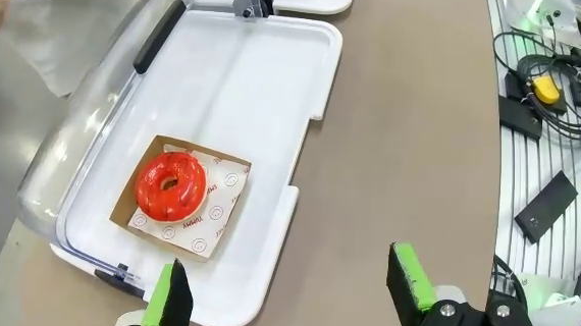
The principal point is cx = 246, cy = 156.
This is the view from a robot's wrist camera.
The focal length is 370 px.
Express the location of the red donut relative to the camera as a 3D vector in inches, with the axes being x forward, y left, z up. Answer: (16.5, 3.5, -1.3)
